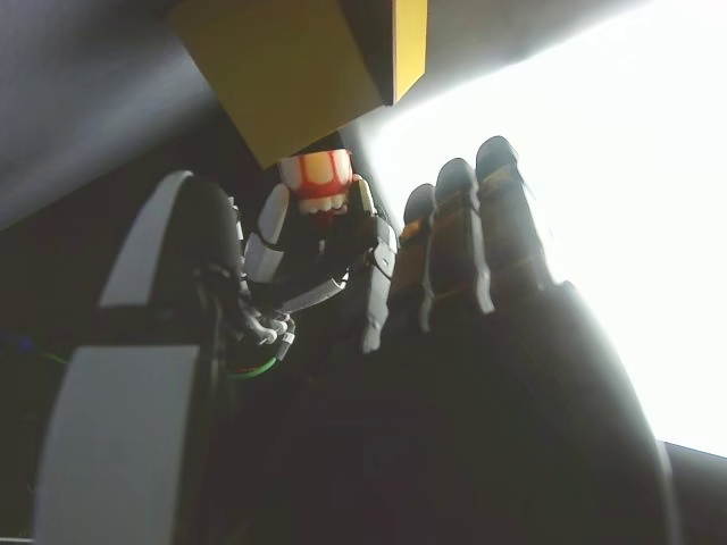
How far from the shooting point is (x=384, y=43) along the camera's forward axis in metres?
0.193

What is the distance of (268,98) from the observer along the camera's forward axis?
22.1cm

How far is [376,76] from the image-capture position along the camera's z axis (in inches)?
8.10

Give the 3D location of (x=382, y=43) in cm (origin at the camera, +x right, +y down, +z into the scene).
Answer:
(-0.3, -12.8, 19.4)

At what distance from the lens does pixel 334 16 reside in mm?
196

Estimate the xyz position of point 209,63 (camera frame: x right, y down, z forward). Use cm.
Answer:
(-10.4, -13.2, 21.6)

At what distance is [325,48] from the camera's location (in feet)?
0.669

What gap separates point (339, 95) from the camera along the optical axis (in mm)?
214

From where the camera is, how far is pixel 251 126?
231mm

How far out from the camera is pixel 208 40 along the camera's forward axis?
211 mm

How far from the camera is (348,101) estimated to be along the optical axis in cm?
21.5
